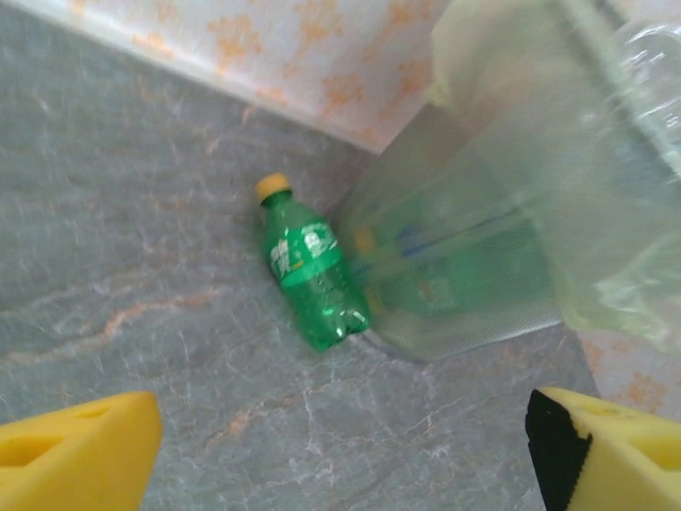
- dist the spot at 650,380 to the loose bag liner at 617,245 in mm? Leave out the unit.
= 540
- Please determine how far apart the spot at 375,132 and the spot at 454,456 are. Report lengths in mm. Leave out the unit.
= 416
- By how much does the camera's distance to the spot at 375,132 exceed its distance to the spot at 540,310 in mm? Leave out the unit.
= 296
- Which is at a greater distance from the camera, the spot at 650,380 or the loose bag liner at 617,245?
= spot at 650,380
